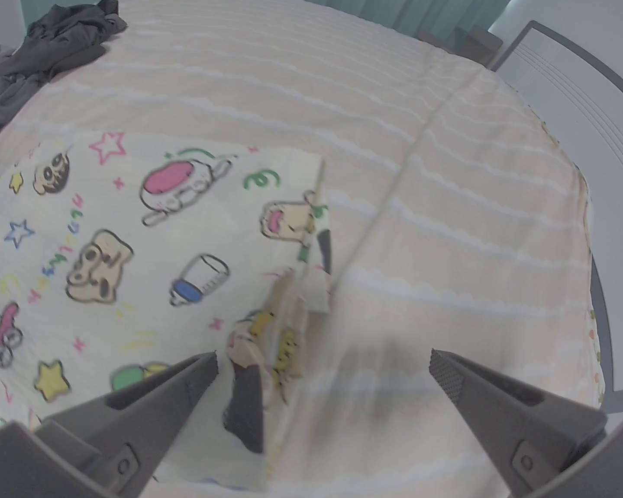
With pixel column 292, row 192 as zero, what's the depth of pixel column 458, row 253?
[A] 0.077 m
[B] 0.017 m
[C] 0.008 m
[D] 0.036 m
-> A
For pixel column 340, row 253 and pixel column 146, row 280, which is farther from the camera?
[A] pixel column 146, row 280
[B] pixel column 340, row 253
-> B
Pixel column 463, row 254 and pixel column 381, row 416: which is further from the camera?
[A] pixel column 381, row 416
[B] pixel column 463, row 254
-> B
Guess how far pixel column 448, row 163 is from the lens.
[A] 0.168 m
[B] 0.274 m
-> B
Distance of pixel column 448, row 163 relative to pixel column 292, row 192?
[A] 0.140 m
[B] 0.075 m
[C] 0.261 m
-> C
